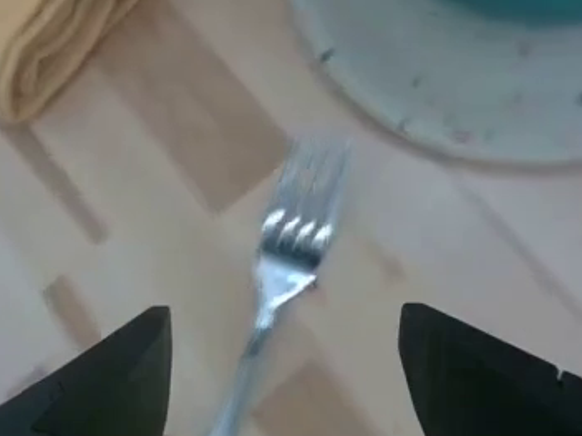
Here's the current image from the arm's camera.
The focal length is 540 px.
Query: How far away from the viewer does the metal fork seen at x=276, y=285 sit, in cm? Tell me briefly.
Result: Close to 23.5 centimeters.
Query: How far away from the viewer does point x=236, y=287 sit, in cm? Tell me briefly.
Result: Close to 23.6 centimeters.
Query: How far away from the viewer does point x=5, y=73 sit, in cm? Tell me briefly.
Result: Close to 22.3 centimeters.
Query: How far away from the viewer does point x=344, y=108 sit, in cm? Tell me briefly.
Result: Close to 24.3 centimeters.
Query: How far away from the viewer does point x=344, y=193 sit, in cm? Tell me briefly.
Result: Close to 23.8 centimeters.
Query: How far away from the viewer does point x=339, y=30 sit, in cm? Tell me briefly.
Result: Close to 24.0 centimeters.
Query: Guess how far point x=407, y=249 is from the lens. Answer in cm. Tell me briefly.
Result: Roughly 23.4 centimeters from the viewpoint.
